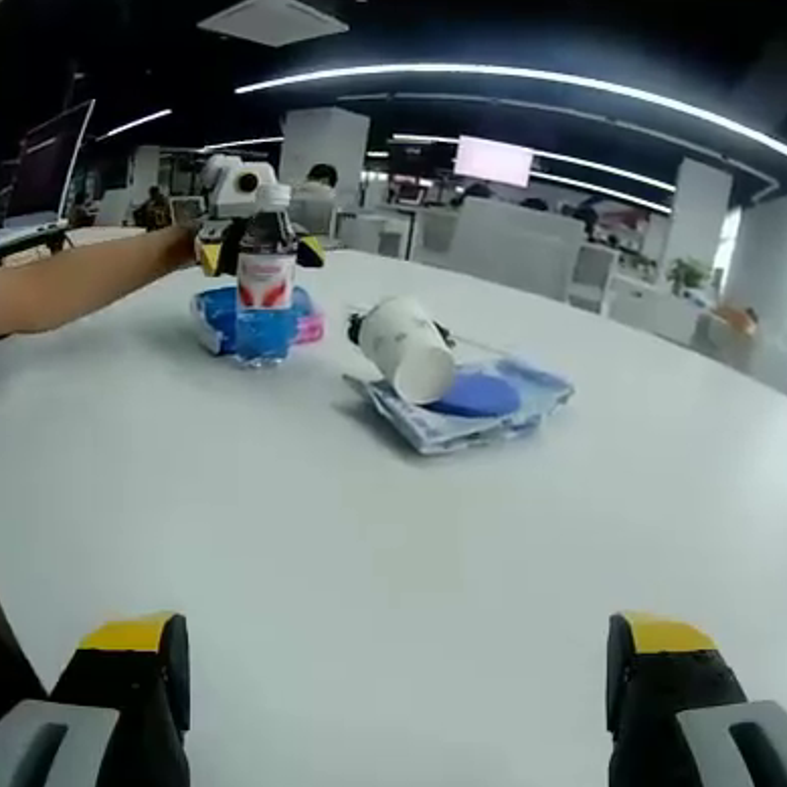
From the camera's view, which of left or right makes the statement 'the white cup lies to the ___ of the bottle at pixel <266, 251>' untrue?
left
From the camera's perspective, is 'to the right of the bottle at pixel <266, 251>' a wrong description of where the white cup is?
no
